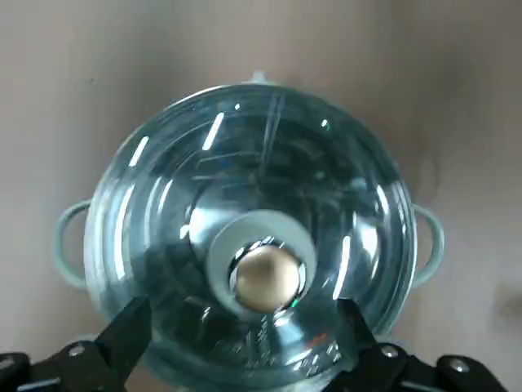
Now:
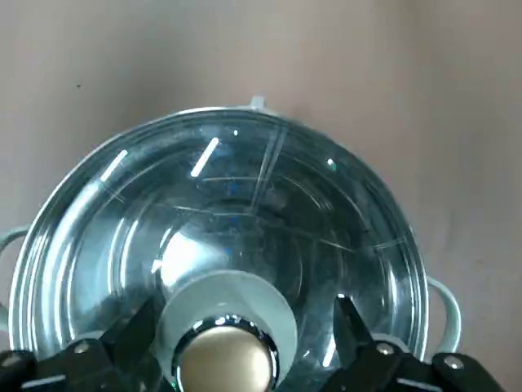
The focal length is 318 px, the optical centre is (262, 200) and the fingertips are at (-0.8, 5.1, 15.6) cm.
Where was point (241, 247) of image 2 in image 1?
[255, 204]
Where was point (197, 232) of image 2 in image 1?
[217, 196]
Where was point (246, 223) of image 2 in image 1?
[257, 183]
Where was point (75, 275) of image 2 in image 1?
[127, 236]
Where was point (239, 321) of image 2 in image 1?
[271, 241]
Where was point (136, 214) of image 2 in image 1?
[163, 187]
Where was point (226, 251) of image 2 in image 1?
[244, 208]
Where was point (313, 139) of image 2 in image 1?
[308, 102]
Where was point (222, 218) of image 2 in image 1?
[236, 182]
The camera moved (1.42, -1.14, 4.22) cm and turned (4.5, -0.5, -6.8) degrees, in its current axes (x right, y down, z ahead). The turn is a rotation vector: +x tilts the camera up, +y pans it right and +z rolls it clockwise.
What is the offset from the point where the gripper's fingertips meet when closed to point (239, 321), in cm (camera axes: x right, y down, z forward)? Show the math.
In image 1: (271, 241)
Lens distortion: small
With the camera's turn undone = (271, 241) rotated by (-4.5, 0.5, 6.8) degrees = (267, 268)
Disparity in y = 268 − 321 = -53 px
Pixels from centre = 268 − 200 = 68 px
Depth = (focal length × move down − pixels from centre × move ahead) ÷ disparity = (318 × (-1.14) − 68 × 4.22) ÷ (-53) = (-362.52 − 286.96) ÷ (-53) = -649.48 ÷ (-53) = 12.3 cm
Right of the camera = (x − centre x) × depth ÷ focal length = (239 − 262) × 12.3 ÷ 318 = -0.9 cm
Down from the camera = (y − centre y) × depth ÷ focal length = (321 − 200) × 12.3 ÷ 318 = 4.7 cm
Offset = (right, down, depth) − fingertips = (-0.9, 4.7, 12.3) − (-0.8, 5.1, 15.6) = (-0.1, -0.4, -3.3) cm
Between the fingers? maybe
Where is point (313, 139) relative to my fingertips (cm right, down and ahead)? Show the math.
In image 1: (308, 102)
Lens distortion: small
With the camera's turn undone = (308, 102) rotated by (-4.5, 0.5, 6.8) degrees = (319, 135)
Disparity in x = 319 − 313 = 6 px, too small to triangulate
Estimated depth ≈ 18.8 cm
Right of the camera = (x − centre x) × depth ÷ focal length = (313 − 262) × 18.8 ÷ 318 = 3.0 cm
Down from the camera = (y − centre y) × depth ÷ focal length = (139 − 200) × 18.8 ÷ 318 = -3.6 cm
Offset = (right, down, depth) − fingertips = (3.0, -3.6, 18.8) − (-0.8, 5.1, 15.6) = (3.8, -8.7, 3.2) cm
Between the fingers? no
